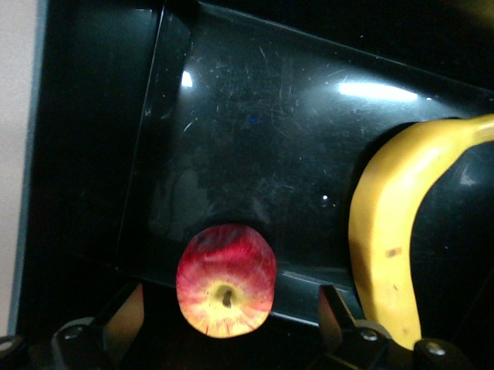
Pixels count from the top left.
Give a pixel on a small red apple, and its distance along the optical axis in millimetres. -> (227, 280), 180 millimeters
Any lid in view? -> No
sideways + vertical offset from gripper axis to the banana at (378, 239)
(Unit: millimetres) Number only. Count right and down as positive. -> +95, -26
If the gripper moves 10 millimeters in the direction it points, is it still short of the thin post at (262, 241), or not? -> Not in this picture
